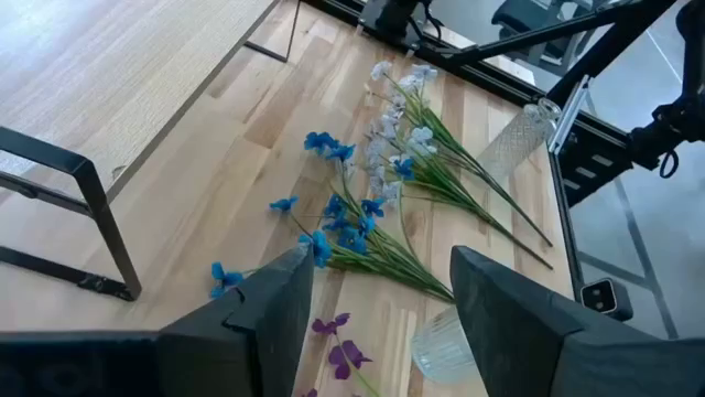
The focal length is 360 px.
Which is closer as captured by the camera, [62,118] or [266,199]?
[62,118]

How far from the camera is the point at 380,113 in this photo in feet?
1.836

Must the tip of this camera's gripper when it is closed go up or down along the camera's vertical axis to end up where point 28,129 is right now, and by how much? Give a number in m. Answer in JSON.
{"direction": "up", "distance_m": 0.059}

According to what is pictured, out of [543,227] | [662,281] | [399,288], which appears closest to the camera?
[399,288]

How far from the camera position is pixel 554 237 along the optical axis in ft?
1.754

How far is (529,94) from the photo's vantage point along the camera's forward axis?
29.47 inches

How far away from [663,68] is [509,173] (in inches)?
198.68

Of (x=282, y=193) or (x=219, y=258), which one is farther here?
(x=282, y=193)

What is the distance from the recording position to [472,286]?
9.2 cm

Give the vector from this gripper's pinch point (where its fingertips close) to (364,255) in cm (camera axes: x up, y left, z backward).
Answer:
(-3.9, 0.0, -27.2)

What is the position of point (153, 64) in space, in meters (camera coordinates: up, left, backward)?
(0.099, 0.146, -0.257)

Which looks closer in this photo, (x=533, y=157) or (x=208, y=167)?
(x=208, y=167)

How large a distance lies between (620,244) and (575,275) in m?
1.950

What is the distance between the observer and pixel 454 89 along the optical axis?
679mm

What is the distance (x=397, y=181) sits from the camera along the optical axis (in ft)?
1.567

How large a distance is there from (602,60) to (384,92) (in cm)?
39.7

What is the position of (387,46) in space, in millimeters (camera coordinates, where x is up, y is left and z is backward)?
(295, -62, -681)

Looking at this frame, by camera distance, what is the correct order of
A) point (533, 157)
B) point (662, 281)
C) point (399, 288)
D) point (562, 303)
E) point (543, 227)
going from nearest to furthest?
point (562, 303) → point (399, 288) → point (543, 227) → point (533, 157) → point (662, 281)

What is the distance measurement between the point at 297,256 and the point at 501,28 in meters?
2.408

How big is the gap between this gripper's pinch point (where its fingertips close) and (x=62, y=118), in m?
0.219

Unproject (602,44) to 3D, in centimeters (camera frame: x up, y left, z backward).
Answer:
(27.2, -43.1, -61.4)

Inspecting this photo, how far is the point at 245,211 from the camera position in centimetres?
38.3

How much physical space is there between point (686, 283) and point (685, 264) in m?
0.175

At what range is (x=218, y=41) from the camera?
295 mm

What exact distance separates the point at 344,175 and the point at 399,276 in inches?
5.53

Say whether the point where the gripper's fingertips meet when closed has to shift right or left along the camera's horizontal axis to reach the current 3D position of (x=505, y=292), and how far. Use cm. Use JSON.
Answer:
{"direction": "right", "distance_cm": 2.2}

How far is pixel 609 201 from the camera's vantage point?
2.235m
